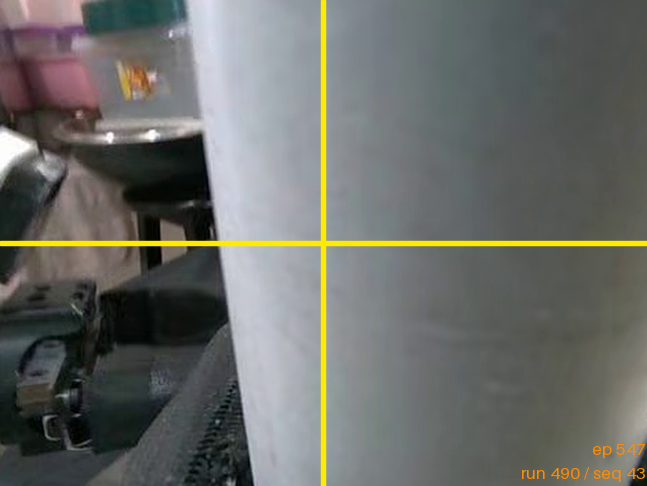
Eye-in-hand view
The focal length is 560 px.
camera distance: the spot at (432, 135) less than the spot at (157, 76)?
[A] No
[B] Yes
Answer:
[B] Yes
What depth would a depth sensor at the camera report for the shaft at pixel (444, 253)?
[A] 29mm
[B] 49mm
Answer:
[B] 49mm
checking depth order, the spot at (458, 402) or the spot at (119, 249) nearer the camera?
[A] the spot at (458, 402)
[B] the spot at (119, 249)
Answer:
[A] the spot at (458, 402)
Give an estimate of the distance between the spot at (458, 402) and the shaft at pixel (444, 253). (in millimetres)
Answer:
16mm
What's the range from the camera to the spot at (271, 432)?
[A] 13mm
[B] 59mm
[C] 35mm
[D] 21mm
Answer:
[B] 59mm
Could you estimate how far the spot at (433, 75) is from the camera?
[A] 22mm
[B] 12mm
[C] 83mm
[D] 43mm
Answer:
[D] 43mm
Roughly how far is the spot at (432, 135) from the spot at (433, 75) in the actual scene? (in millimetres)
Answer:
5mm
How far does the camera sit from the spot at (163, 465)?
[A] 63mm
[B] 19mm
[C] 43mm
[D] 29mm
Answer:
[A] 63mm
